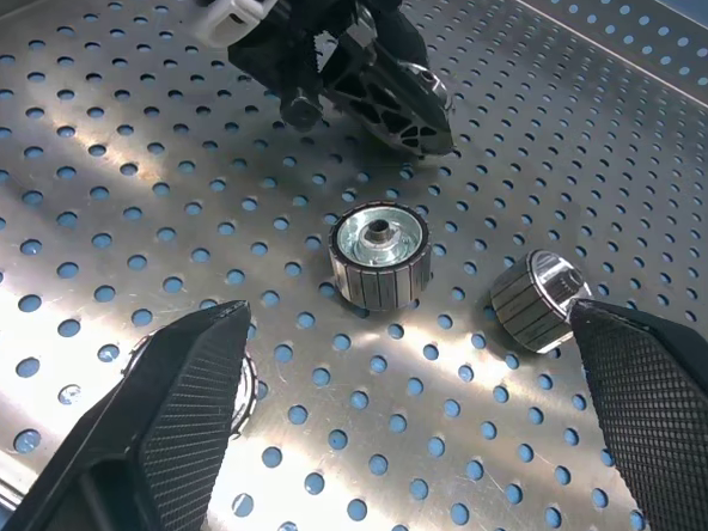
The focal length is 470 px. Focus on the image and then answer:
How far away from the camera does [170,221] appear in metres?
0.194

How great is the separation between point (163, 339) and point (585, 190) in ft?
0.905

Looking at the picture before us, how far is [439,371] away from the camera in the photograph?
192 mm

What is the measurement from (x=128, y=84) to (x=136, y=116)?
0.87 inches

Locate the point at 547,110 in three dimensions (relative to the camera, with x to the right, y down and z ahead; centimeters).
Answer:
(13.1, -10.5, 31.7)

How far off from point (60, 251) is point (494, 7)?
0.366m

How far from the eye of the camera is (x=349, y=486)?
0.162 metres

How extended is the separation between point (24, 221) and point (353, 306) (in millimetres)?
131

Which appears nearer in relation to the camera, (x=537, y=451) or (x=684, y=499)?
(x=684, y=499)

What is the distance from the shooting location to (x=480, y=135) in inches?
11.10

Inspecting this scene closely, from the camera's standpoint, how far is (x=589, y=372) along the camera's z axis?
9.5 cm

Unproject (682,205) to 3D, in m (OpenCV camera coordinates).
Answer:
(0.215, -0.040, 0.306)

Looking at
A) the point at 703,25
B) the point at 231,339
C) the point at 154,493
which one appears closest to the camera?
the point at 154,493

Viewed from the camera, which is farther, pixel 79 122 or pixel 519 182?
pixel 519 182

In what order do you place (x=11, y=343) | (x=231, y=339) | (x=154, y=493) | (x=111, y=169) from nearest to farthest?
(x=154, y=493) < (x=231, y=339) < (x=11, y=343) < (x=111, y=169)

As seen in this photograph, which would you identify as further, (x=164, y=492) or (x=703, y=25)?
(x=703, y=25)

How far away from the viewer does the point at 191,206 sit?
0.663 ft

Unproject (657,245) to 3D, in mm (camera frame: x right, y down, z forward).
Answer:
(180, -12, 277)

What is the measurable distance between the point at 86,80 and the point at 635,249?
11.93 inches

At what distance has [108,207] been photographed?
191 mm

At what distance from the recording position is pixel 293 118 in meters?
0.189

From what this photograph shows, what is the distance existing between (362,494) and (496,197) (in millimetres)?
168

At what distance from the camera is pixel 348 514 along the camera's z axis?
15.8 centimetres
